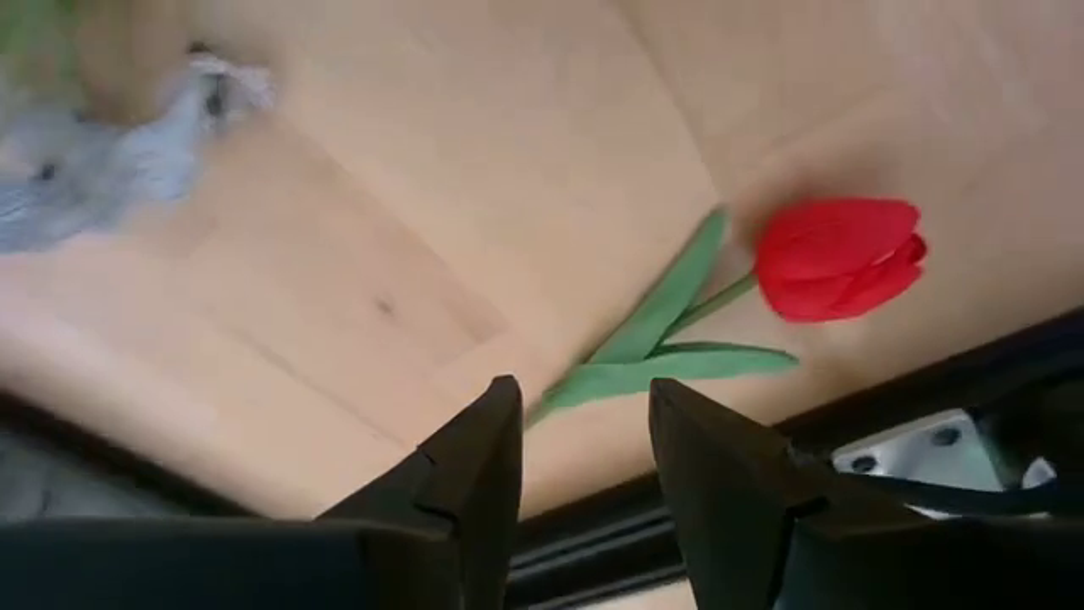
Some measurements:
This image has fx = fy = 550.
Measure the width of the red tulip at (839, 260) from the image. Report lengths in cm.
5.0 cm.
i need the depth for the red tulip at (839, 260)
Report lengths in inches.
6.5 in.
